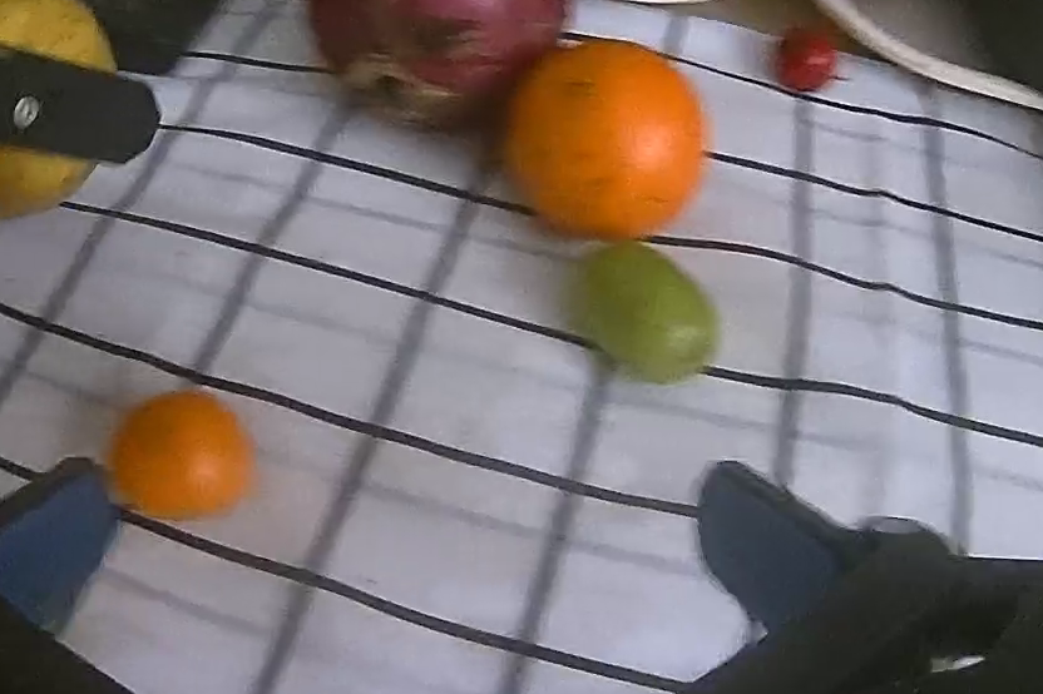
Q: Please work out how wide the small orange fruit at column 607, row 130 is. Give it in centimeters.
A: 5.1 cm
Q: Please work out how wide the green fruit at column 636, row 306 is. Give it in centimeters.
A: 2.6 cm
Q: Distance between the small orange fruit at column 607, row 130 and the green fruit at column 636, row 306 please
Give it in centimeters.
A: 4.3 cm
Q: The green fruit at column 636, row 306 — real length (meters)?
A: 0.040 m
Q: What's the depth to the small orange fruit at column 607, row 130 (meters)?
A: 0.222 m
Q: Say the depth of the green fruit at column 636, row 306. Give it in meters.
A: 0.213 m
